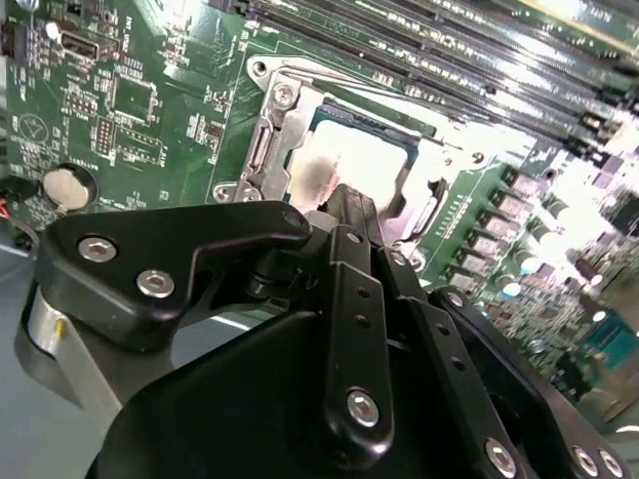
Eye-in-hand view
sensor-to-cpu seen at (331,162) distance ... 16.3 cm
the spot at pixel (143,256) vs the spot at pixel (336,226) nearer camera ... The spot at pixel (143,256)
less depth (the spot at pixel (602,349) vs the spot at pixel (374,396)) ... The spot at pixel (374,396)
nearer item, the spot at pixel (228,324) vs the spot at pixel (328,284) ... The spot at pixel (328,284)
the spot at pixel (95,214) camera depth ... 8.1 cm
